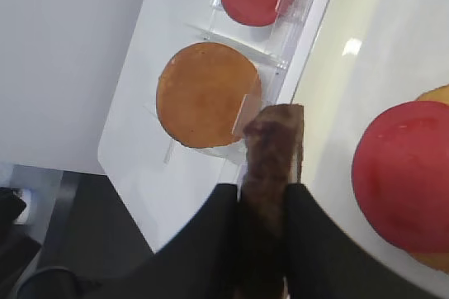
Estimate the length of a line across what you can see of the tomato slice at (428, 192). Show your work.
Real span ≈ 7.9 cm
Edge pixels: (428, 102), (428, 252)
Span in pixels = 252 - 102 = 150 px
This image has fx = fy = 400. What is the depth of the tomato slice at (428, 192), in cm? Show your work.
Distance from the camera = focal length * real span / span in pixels = 400 * 7.9 / 150 = 21.1 cm
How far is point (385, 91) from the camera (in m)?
0.273
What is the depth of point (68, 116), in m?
0.752
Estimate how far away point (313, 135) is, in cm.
31.6
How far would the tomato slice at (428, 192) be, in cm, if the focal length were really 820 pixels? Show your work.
Distance from the camera = focal length * real span / span in pixels = 820 * 7.9 / 150 = 43.2 cm
